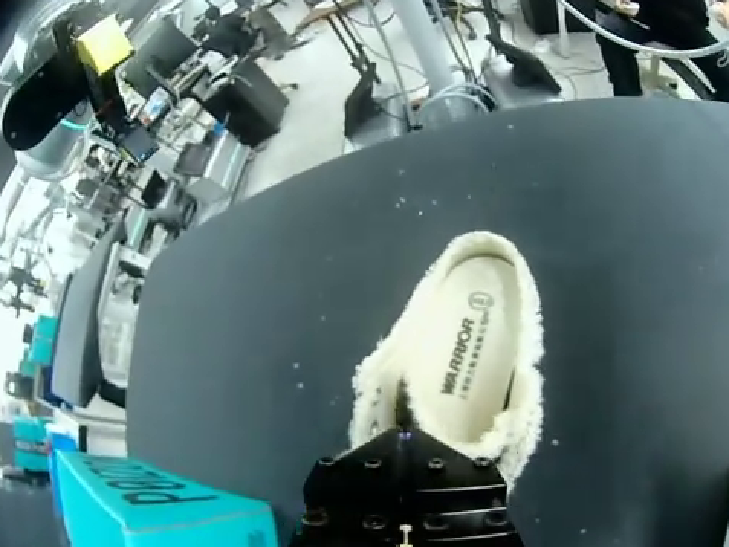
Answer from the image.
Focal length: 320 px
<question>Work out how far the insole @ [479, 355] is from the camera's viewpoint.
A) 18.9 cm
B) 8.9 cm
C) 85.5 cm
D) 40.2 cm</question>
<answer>A)</answer>
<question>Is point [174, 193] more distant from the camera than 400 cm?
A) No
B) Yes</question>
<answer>A)</answer>
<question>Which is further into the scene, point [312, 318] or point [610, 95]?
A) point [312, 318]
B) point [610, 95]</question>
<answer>B)</answer>
